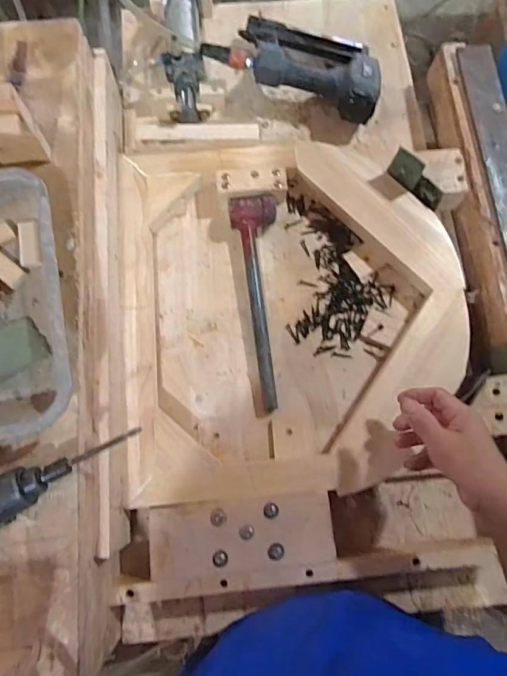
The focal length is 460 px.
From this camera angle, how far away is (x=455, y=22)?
1922 millimetres

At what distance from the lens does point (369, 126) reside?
773 mm

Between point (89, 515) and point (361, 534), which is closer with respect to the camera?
point (89, 515)

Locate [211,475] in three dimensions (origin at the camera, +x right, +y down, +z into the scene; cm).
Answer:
(-5.4, 17.8, 59.1)

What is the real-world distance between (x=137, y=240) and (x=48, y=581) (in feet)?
1.447

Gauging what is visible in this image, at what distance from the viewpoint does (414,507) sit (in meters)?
0.638

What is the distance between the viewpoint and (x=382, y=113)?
0.784m

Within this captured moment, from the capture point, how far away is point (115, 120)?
0.723 metres

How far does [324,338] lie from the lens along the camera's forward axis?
0.677m

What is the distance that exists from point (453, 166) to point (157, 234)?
1.503ft

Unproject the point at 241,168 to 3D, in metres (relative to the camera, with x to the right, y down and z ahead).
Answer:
(-0.018, -0.261, 0.701)

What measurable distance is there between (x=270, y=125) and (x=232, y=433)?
0.514 m

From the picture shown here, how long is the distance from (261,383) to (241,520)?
0.182 m

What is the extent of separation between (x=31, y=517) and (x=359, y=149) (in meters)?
0.708

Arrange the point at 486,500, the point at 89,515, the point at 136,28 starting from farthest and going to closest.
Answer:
the point at 136,28 > the point at 89,515 > the point at 486,500

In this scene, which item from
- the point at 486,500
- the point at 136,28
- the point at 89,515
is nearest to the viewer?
the point at 486,500

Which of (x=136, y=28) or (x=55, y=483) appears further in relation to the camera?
(x=136, y=28)

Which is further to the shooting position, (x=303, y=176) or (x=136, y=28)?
(x=136, y=28)

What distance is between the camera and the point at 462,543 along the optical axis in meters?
0.578

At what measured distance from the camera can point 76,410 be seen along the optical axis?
50.1cm

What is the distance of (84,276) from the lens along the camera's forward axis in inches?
22.13

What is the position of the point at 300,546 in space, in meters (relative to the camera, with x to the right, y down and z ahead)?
(0.059, 0.260, 0.570)

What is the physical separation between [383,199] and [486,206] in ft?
0.468
